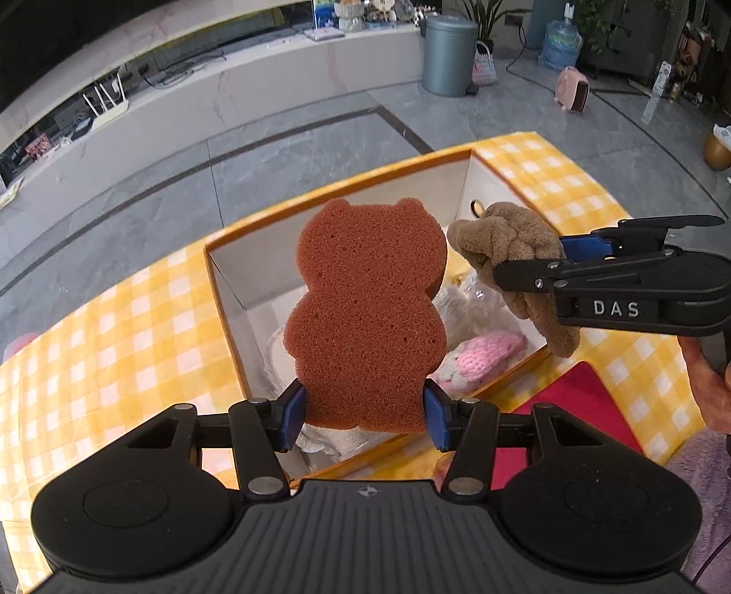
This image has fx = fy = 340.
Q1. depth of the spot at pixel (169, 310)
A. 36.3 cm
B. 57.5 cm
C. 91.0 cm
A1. A

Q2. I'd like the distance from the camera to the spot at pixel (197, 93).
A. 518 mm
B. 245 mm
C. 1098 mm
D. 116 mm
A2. C

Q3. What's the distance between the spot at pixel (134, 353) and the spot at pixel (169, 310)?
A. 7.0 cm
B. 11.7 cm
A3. A

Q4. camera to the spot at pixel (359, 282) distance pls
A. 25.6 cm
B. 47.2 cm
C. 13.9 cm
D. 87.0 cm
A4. C

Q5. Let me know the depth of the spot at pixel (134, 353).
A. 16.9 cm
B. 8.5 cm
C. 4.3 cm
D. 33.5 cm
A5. D

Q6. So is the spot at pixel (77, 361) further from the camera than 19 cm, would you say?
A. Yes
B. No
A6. A

